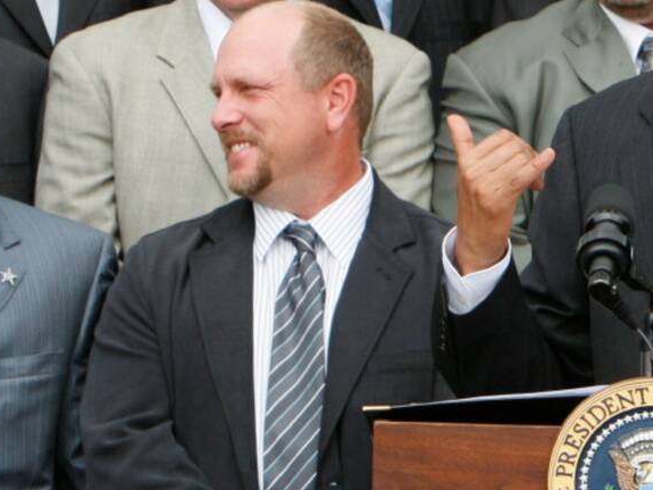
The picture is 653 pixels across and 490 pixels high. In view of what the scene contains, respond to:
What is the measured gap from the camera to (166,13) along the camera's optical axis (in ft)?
41.1

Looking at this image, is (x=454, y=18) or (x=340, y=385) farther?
(x=454, y=18)

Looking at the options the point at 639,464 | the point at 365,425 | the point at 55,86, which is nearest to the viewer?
the point at 639,464

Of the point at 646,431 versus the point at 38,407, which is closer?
the point at 646,431

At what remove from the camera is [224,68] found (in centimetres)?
1108

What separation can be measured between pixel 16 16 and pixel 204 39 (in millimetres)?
1138

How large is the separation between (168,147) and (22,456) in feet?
4.29

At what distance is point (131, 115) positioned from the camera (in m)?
12.0

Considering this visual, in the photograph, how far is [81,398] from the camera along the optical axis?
437 inches

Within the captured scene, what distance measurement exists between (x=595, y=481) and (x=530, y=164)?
2.92 ft

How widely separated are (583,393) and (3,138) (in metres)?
5.81

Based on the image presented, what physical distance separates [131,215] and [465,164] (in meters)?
4.58

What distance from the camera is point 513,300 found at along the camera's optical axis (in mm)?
7785

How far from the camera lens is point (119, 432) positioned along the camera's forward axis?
10.3 m

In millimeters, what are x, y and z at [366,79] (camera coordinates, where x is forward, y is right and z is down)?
(11321, 102, -426)

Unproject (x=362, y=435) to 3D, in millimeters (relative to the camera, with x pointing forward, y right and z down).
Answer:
(10234, 84, 443)

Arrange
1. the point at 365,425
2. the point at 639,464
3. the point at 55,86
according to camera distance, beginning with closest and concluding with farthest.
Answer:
the point at 639,464, the point at 365,425, the point at 55,86

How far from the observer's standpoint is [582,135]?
336 inches

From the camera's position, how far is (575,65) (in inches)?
485

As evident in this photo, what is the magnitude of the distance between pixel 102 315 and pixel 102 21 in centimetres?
284

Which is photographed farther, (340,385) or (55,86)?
(55,86)

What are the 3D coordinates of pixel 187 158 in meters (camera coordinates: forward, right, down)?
(11.92, -0.37, -0.23)

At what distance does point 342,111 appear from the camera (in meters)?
11.0
